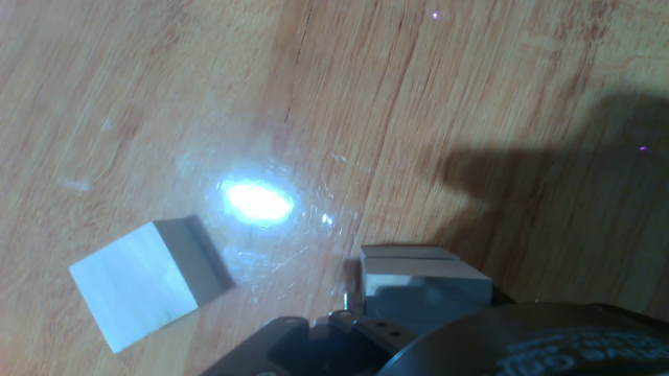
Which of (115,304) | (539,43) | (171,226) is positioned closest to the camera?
(115,304)

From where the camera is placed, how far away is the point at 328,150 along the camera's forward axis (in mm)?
289

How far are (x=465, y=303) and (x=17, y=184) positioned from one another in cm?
27.2

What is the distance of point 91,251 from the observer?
0.948ft

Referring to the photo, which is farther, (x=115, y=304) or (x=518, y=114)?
(x=518, y=114)

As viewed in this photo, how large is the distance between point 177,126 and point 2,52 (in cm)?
11.7

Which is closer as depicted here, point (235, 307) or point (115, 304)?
point (115, 304)

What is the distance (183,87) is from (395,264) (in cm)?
17.1

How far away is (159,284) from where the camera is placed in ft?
0.789

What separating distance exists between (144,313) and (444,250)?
0.164 m

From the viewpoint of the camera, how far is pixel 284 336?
112mm

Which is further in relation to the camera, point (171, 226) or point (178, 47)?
point (178, 47)

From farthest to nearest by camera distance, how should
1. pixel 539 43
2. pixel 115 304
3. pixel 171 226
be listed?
1. pixel 539 43
2. pixel 171 226
3. pixel 115 304

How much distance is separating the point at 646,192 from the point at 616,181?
0.065 ft

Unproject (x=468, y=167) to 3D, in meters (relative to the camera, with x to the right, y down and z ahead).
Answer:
(0.078, -0.014, 0.288)

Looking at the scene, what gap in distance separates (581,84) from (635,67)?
1.34 inches

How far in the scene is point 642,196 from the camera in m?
0.288

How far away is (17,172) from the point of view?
289mm

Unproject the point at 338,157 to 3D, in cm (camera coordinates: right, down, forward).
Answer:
(-0.2, -2.0, 28.9)

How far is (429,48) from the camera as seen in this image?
0.946 ft

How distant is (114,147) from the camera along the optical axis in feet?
0.949

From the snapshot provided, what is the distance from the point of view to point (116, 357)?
0.946 ft

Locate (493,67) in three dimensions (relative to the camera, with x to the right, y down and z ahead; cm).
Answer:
(9.3, -7.5, 28.8)
